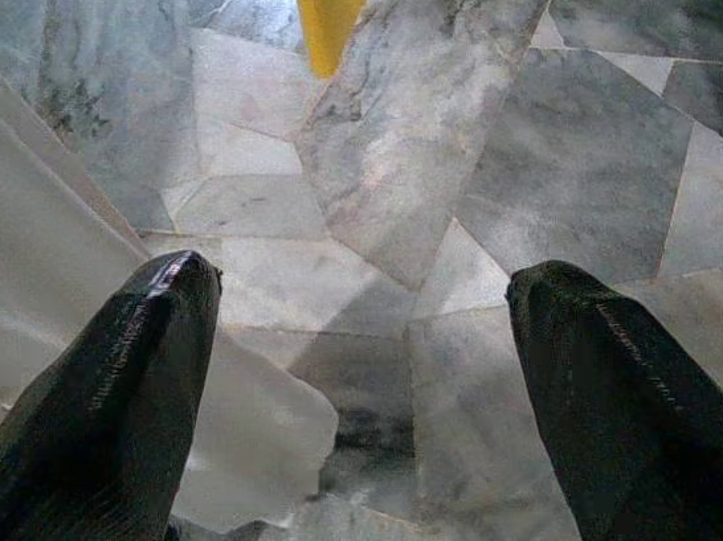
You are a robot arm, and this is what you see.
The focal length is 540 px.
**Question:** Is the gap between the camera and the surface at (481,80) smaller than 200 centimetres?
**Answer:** Yes

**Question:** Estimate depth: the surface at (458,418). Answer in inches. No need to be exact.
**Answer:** ~28 inches

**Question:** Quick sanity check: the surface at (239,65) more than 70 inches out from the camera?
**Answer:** No

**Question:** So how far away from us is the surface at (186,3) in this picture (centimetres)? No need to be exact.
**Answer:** ~111 centimetres

